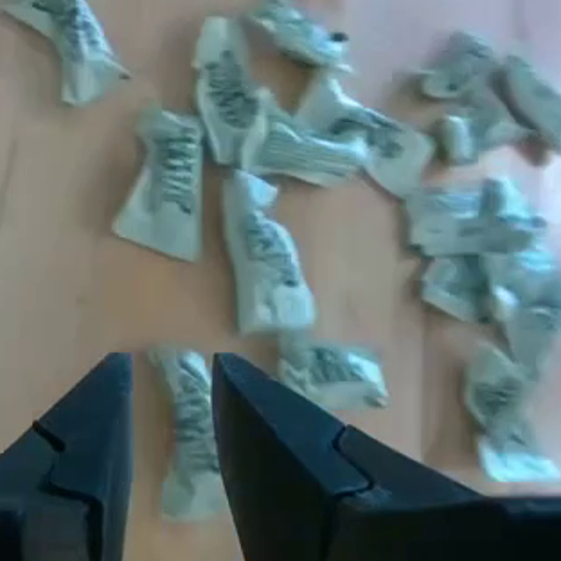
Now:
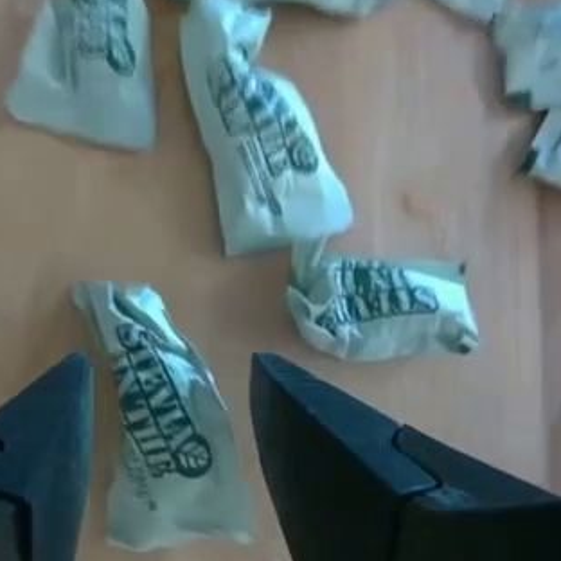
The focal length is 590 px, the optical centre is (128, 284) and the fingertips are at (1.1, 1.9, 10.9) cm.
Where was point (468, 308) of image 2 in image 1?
[382, 380]
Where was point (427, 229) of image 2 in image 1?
[358, 327]
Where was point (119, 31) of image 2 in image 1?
[188, 187]
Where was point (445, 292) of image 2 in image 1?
[368, 369]
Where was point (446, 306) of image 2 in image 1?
[369, 378]
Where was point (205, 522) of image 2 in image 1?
[222, 504]
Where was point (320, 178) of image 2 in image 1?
[300, 292]
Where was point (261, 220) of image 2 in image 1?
[264, 315]
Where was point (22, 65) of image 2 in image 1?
[126, 204]
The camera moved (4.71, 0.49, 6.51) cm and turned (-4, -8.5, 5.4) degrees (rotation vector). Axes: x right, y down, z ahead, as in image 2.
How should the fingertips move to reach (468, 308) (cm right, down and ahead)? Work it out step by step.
Same point in image 1: (382, 380)
Lens distortion: small
With the camera's turn undone = (382, 380) rotated by (4, 8.5, -5.4) degrees = (498, 314)
Shift in x = 498 − 468 = 30 px
Pixels from centre = 498 − 128 = 370 px
Depth = (focal length × move right − pixels from centre × move ahead) ÷ shift = (590 × 4.71 − 370 × 6.51) ÷ 30 = (2778.9 − 2408.7) ÷ 30 = 370.2 ÷ 30 = 12.3 cm
Right of the camera = (x − centre x) × depth ÷ focal length = (468 − 128) × 12.3 ÷ 590 = 7.1 cm
Down from the camera = (y − centre y) × depth ÷ focal length = (308 − 284) × 12.3 ÷ 590 = 0.5 cm
Offset = (right, down, depth) − fingertips = (7.1, 0.5, 12.3) − (1.1, 1.9, 10.9) = (6.0, -1.4, 1.4) cm
Between the fingers? no
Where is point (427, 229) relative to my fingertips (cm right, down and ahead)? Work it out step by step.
Same point in image 1: (358, 327)
Lens distortion: small
With the camera's turn undone = (358, 327) rotated by (4, 8.5, -5.4) degrees = (467, 260)
Shift in x = 467 − 427 = 40 px
Pixels from centre = 467 − 128 = 339 px
Depth = (focal length × move right − pixels from centre × move ahead) ÷ shift = (590 × 4.71 − 339 × 6.51) ÷ 40 = (2778.9 − 2206.89) ÷ 40 = 572.01 ÷ 40 = 14.3 cm
Right of the camera = (x − centre x) × depth ÷ focal length = (427 − 128) × 14.3 ÷ 590 = 7.2 cm
Down from the camera = (y − centre y) × depth ÷ focal length = (229 − 284) × 14.3 ÷ 590 = -1.3 cm
Offset = (right, down, depth) − fingertips = (7.2, -1.3, 14.3) − (1.1, 1.9, 10.9) = (6.1, -3.2, 3.4) cm
Between the fingers? no
